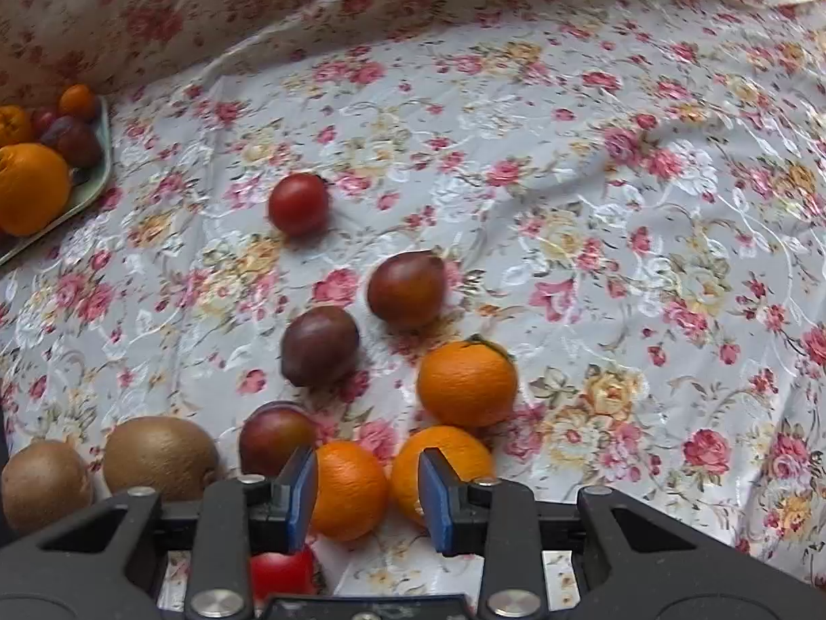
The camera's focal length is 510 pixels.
| the green plate at x=89, y=182 or the cherry tomato at x=300, y=197 in front | the cherry tomato |
| the cherry tomato at x=300, y=197 width across | 0.03 metres |
